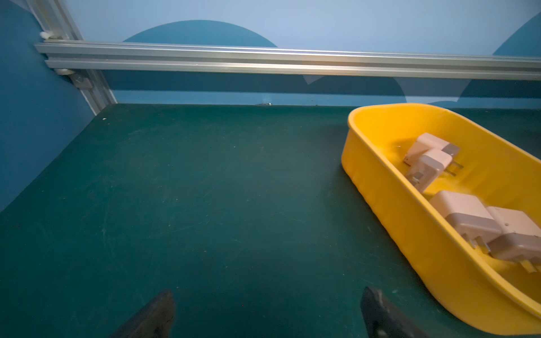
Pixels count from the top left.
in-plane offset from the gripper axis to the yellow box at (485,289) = 14 cm to the right and 2 cm down
